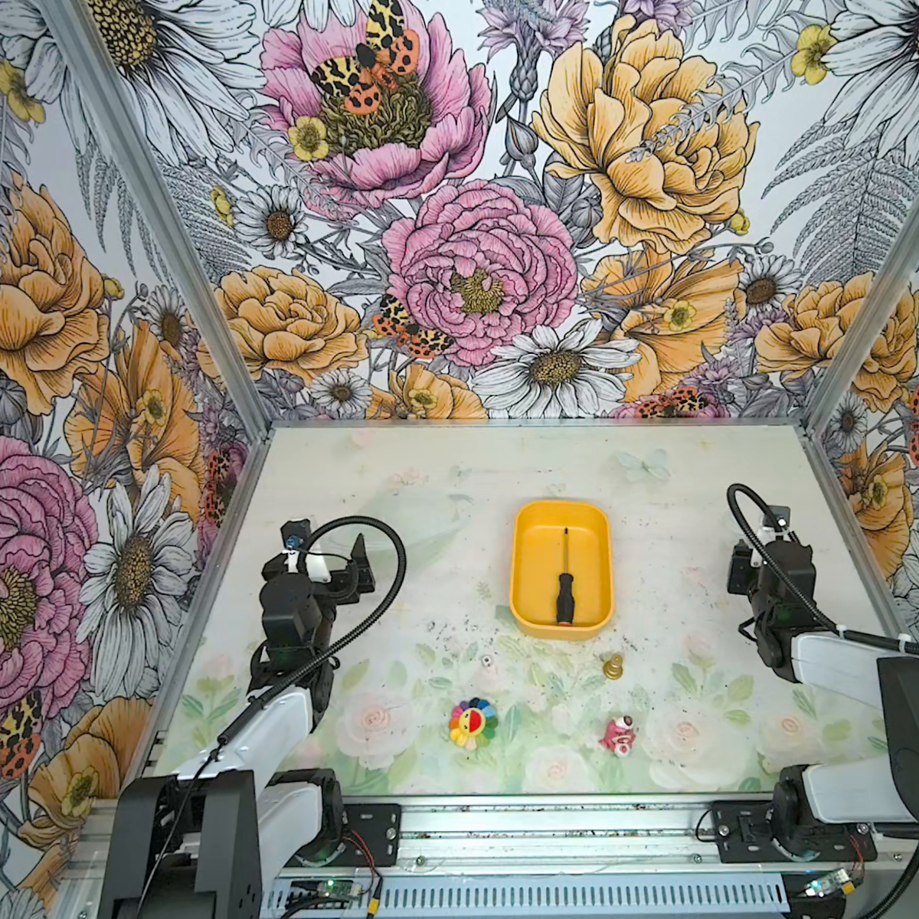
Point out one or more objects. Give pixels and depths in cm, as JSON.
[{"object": "rainbow flower toy", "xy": [473, 722], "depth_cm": 82.9}, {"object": "pink strawberry bear toy", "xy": [619, 736], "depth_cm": 79.4}]
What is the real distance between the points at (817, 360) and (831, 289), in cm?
16.9
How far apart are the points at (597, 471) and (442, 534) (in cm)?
33.2
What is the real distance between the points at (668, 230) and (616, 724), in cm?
77.3
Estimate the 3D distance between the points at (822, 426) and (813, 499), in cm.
20.9
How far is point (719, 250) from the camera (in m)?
0.989
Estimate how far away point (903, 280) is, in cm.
99.1
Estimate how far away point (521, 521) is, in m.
1.009
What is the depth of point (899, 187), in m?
0.909
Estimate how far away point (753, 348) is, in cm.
114.4
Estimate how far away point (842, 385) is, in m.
1.179
